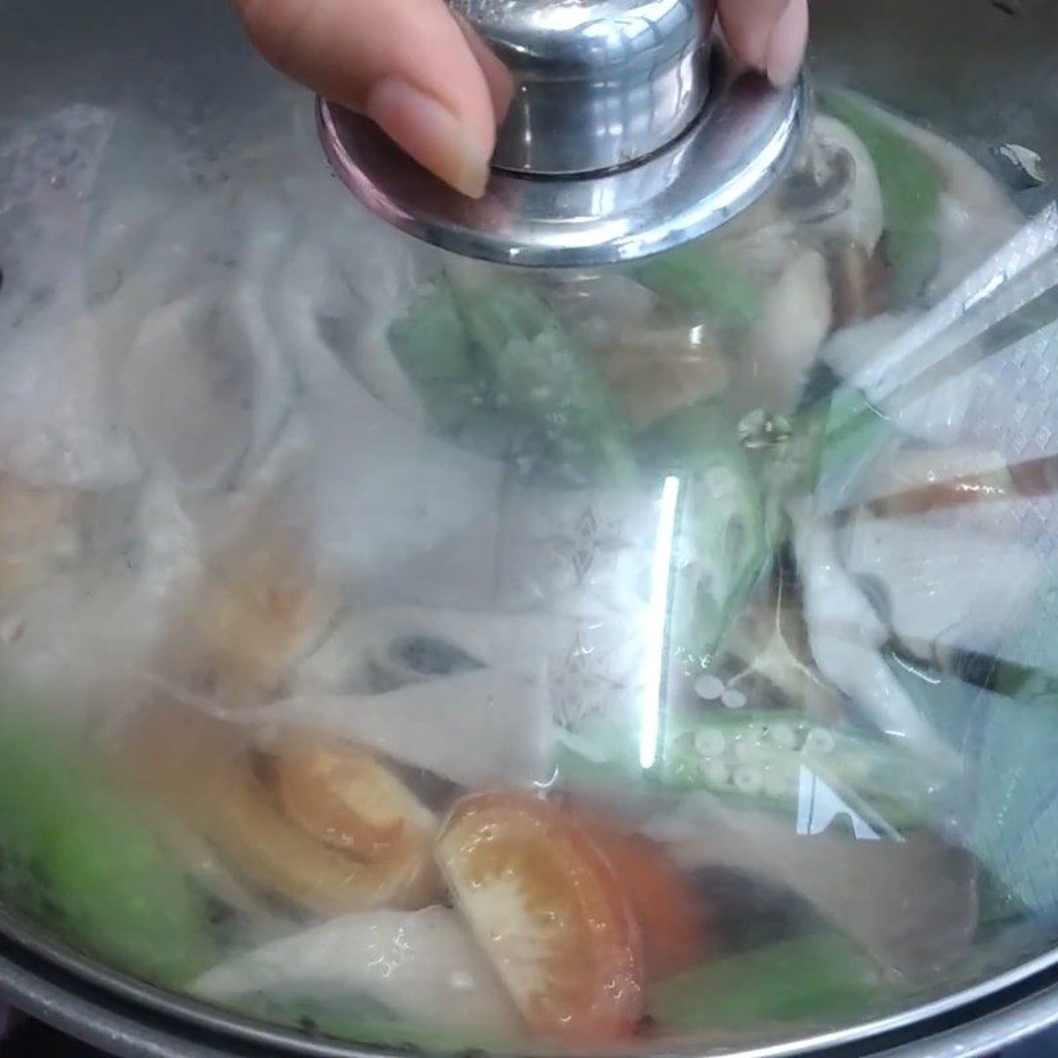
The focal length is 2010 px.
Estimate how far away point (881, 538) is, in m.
0.39
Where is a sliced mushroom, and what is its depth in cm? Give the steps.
Position in the image: (845, 880)
Opposite edges: (660, 819), (975, 927)
Size in pixels = sqrt((975 - 660)^2 + (927 - 819)^2) = 333 px
Real size ≈ 6.0 cm
Distance from the camera = focal length * real size / size in pixels = 2010 * 6.0 / 333 = 36.2 cm
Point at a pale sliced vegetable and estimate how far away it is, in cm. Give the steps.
Position in the image: (439, 725)
Opposite edges: (225, 714), (553, 735)
Size in pixels = sqrt((553 - 225)^2 + (735 - 714)^2) = 329 px
Real size ≈ 6.1 cm
Distance from the camera = focal length * real size / size in pixels = 2010 * 6.1 / 329 = 37.3 cm
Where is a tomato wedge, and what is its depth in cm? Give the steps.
Position in the image: (545, 914)
Opposite edges: (474, 795), (619, 1038)
Size in pixels = sqrt((619 - 474)^2 + (1038 - 795)^2) = 283 px
Real size ≈ 5.0 cm
Distance from the camera = focal length * real size / size in pixels = 2010 * 5.0 / 283 = 35.5 cm
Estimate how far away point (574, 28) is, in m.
0.36
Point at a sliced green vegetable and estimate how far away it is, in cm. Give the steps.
Position in the image: (763, 762)
Opposite edges: (565, 743), (943, 783)
Size in pixels = sqrt((943 - 565)^2 + (783 - 743)^2) = 380 px
Real size ≈ 7.0 cm
Distance from the camera = focal length * real size / size in pixels = 2010 * 7.0 / 380 = 37.0 cm
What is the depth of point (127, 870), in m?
0.36
